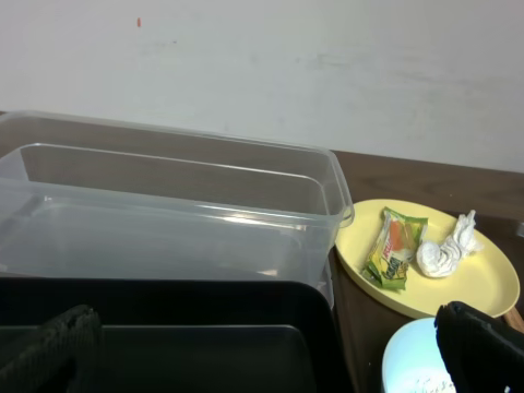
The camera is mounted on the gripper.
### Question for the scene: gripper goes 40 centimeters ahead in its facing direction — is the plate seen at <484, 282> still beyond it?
No

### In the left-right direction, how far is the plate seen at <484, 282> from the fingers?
Right by 22.0 centimeters

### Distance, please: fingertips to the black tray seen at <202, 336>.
19.8 centimeters

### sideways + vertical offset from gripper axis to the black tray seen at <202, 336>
Left by 4.9 centimeters; down by 14.4 centimeters

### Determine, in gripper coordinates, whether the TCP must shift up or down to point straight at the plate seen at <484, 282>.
Down

